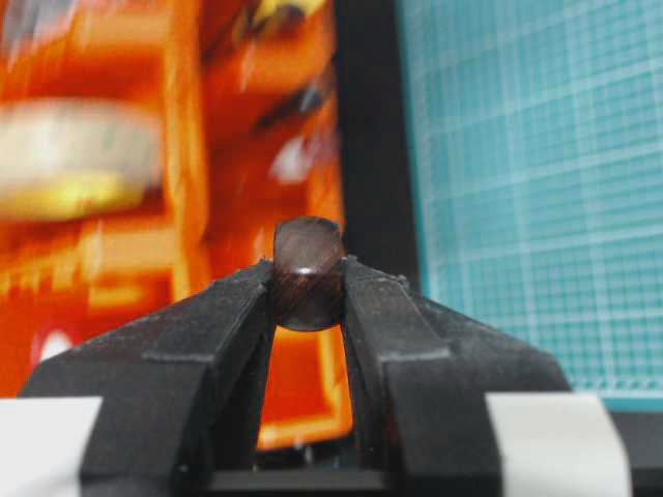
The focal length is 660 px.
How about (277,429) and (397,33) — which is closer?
(277,429)

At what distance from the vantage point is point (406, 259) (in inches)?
21.46

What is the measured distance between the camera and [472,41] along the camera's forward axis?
19.84 inches

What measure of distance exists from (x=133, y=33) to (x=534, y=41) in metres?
0.284

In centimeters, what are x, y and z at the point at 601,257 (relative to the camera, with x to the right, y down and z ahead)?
(18.6, 0.8, 43.4)

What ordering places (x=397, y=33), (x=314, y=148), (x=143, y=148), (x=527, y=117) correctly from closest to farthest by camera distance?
(x=143, y=148) < (x=314, y=148) < (x=527, y=117) < (x=397, y=33)

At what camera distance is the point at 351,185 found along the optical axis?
1.926 ft

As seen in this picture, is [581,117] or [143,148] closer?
[143,148]

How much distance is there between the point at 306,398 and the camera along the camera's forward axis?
41.6 centimetres

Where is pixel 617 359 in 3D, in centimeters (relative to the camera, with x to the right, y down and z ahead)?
(19.3, 7.5, 42.5)

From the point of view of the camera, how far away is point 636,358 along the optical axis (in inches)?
16.44

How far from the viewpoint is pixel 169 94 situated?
332 mm

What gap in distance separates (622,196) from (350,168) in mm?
237

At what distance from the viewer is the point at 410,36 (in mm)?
545

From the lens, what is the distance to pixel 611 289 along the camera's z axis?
1.407 ft

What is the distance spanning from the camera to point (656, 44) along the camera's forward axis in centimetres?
41.1

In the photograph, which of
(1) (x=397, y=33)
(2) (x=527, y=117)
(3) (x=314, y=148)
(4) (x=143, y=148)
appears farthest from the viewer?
(1) (x=397, y=33)

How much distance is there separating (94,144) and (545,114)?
30.6 cm

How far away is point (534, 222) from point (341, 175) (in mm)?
191

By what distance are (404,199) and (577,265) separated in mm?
154

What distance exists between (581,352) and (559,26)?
22.5cm

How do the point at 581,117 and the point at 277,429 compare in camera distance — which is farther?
the point at 581,117

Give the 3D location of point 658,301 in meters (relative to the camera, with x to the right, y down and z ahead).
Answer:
(0.211, 0.036, 0.409)
